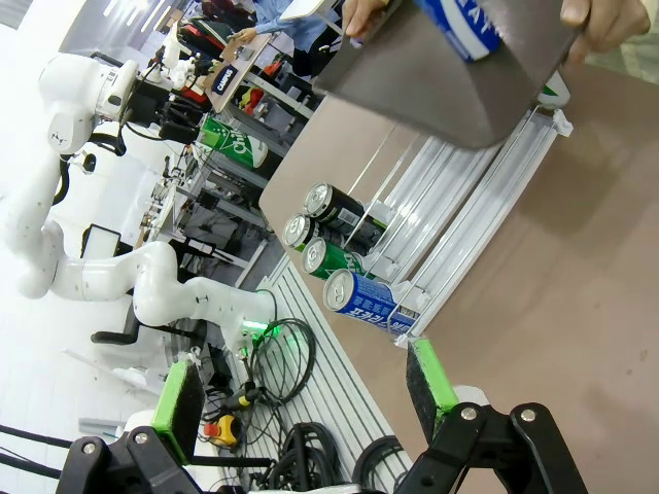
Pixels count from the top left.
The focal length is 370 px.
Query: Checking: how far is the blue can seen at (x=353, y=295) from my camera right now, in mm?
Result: 418 millimetres.
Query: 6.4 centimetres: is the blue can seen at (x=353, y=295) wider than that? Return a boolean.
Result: False
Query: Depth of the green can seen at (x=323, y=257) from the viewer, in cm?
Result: The depth is 48.1 centimetres.
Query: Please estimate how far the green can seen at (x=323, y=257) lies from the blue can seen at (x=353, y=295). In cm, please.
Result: approx 8.3 centimetres
